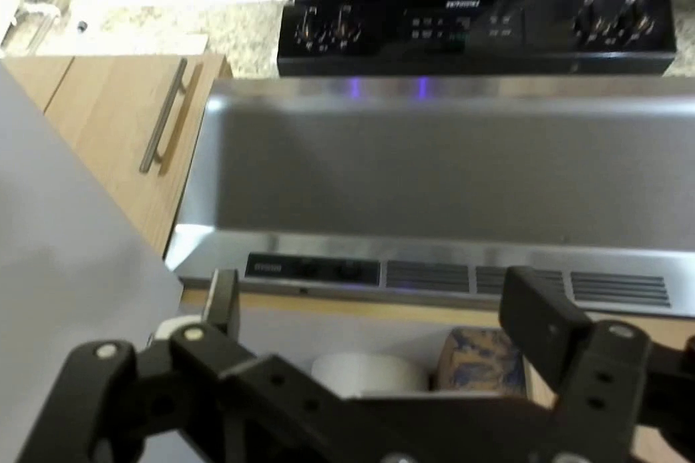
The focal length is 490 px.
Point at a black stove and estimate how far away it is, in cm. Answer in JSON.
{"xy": [375, 37], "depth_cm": 102.9}
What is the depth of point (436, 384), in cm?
60.3
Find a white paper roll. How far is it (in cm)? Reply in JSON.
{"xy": [357, 374], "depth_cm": 60.9}
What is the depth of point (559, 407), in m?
0.083
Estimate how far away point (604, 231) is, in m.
0.498
